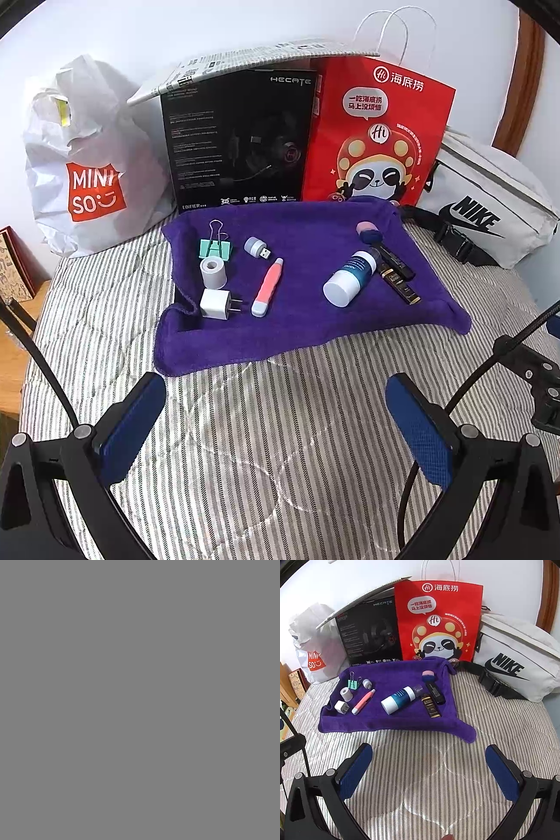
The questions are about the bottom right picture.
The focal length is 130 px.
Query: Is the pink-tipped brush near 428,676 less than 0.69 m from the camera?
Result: yes
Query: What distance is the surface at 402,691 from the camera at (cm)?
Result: About 30.3 cm.
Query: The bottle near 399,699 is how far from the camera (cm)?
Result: I'd say 29.3 cm.
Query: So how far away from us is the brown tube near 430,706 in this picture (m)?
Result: About 0.302 m from the camera.
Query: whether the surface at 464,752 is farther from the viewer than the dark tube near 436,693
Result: no
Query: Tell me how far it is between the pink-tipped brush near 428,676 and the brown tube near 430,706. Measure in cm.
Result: Roughly 9.7 cm in a straight line.
